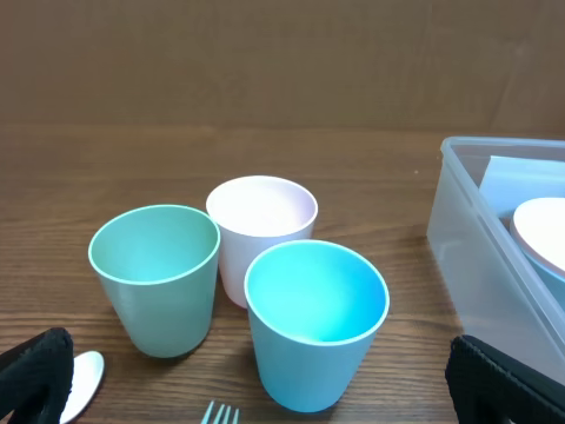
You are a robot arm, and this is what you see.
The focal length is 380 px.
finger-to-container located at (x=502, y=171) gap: 0.324 m
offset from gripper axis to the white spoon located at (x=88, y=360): left: 0.115 m / down: 0.125 m
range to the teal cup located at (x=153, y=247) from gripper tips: 0.197 m
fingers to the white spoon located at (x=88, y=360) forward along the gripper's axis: 0.111 m
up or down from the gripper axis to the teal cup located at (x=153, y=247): down
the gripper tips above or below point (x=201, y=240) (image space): below
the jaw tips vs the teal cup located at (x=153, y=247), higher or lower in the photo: lower
